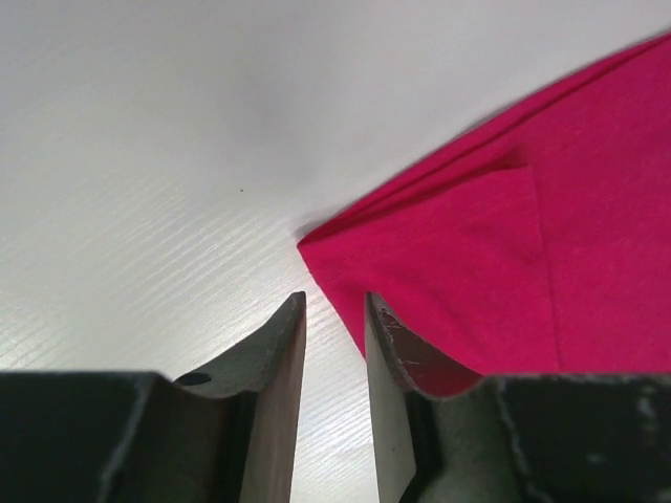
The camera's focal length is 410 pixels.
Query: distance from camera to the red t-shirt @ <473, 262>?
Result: It's about 22.4 cm away.
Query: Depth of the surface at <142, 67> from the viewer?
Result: Maybe 17.0 cm.
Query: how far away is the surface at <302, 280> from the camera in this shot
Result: The depth is 21.0 cm.
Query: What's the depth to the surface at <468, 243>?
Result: Approximately 21.9 cm.
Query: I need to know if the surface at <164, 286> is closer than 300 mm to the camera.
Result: Yes.
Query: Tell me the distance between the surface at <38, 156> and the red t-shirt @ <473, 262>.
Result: They're about 21.2 cm apart.
